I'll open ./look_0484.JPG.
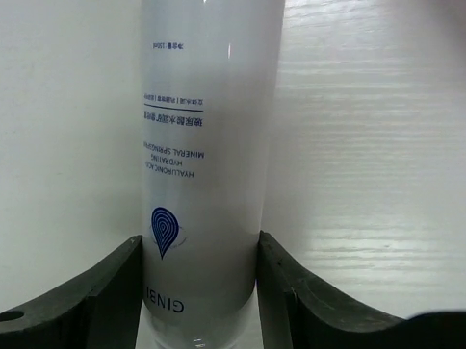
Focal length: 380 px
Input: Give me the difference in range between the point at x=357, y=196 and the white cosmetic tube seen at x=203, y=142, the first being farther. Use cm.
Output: 4.8cm
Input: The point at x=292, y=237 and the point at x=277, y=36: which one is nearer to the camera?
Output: The point at x=277, y=36
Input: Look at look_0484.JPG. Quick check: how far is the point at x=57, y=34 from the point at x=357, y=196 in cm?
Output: 13.6cm
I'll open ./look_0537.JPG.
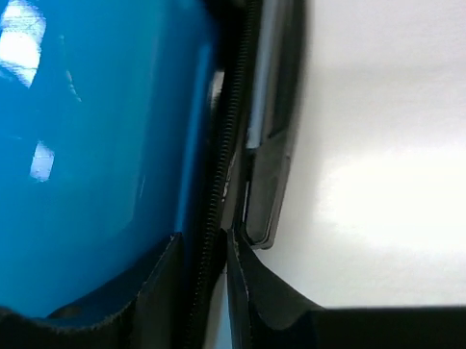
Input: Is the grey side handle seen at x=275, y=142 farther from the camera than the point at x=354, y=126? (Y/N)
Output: N
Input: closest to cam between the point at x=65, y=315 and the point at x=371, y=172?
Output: The point at x=65, y=315
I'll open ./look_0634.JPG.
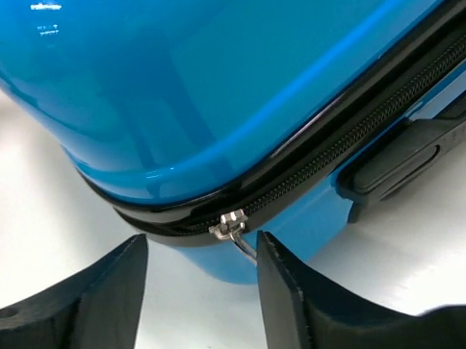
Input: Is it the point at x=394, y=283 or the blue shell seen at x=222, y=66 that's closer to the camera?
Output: The blue shell seen at x=222, y=66
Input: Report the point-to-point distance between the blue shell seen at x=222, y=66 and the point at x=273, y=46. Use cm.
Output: 1.9cm
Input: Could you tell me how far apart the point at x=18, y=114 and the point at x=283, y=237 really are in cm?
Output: 50.5cm
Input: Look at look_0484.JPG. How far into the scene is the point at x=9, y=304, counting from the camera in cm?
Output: 18.2cm
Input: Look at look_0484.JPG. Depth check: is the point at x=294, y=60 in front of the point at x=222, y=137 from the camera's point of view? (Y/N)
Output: N
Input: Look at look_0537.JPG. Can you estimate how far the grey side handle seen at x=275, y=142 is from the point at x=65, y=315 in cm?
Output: 10.6cm
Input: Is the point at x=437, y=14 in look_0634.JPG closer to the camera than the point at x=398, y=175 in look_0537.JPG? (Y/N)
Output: Y
